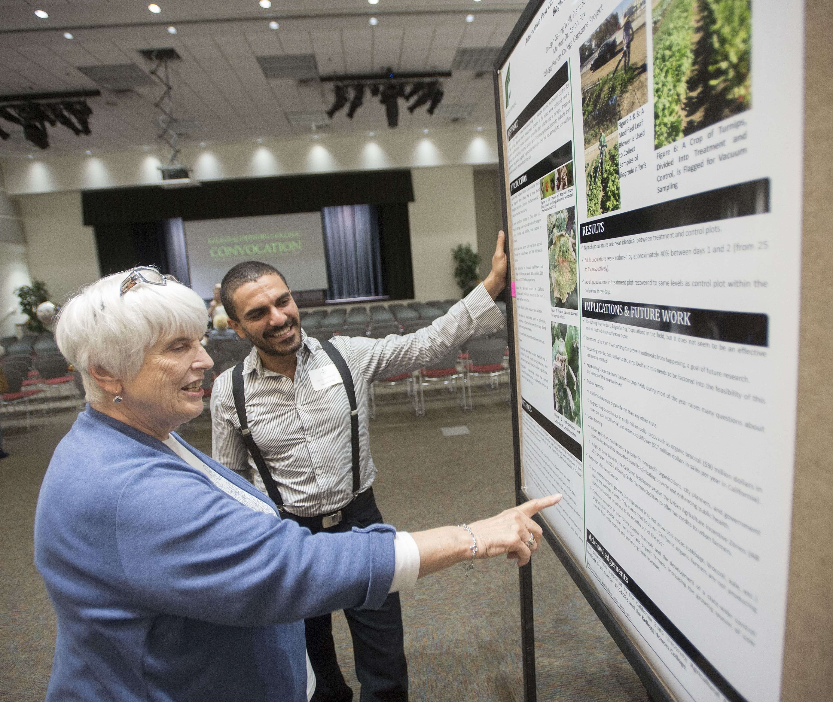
Lengthwise, the silver bracelet seen at (472, 549) comes in at around 8.3cm.
The depth of the silver bracelet seen at (472, 549) is 85.4cm.
